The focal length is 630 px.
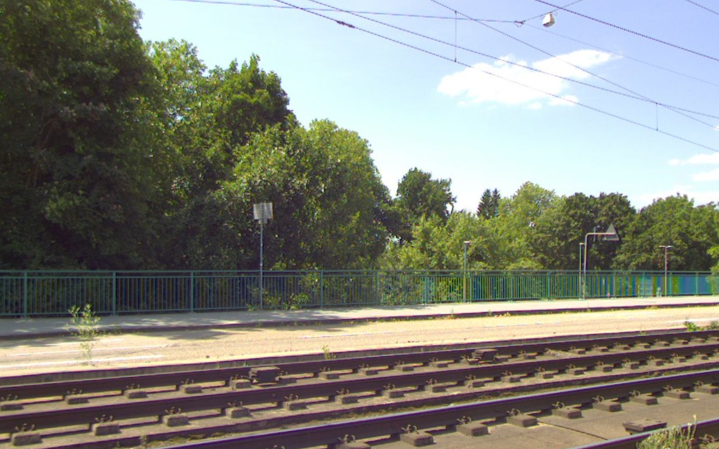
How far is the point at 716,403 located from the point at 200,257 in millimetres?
17983

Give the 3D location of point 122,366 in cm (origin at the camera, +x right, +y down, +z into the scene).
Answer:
(-312, 180, 803)

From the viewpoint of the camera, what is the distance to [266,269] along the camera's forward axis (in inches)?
922

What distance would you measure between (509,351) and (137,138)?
55.8 ft

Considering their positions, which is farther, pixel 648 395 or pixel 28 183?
pixel 28 183

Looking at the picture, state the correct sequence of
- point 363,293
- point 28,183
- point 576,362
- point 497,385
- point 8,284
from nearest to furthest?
point 497,385 < point 576,362 < point 8,284 < point 28,183 < point 363,293

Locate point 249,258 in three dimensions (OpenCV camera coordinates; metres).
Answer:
(-4.07, 1.22, 22.99)

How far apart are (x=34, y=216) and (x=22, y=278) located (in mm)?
2170

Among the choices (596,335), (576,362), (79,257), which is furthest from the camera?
(79,257)

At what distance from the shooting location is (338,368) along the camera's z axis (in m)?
8.72

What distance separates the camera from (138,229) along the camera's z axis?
21.9 metres

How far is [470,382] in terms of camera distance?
798 centimetres

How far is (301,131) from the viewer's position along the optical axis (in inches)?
917

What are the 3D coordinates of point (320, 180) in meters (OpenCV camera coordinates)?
(-1.47, -1.53, 23.31)

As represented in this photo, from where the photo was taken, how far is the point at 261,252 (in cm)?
2231

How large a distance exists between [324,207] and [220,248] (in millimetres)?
4322

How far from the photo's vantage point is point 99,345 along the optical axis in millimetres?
11434

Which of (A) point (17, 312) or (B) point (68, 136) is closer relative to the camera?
(A) point (17, 312)

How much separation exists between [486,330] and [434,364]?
5316 mm

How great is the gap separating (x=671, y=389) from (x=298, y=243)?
16595 mm

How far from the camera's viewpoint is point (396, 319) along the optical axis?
17.8 meters

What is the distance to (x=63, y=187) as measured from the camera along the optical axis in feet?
68.7

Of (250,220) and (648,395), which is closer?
(648,395)
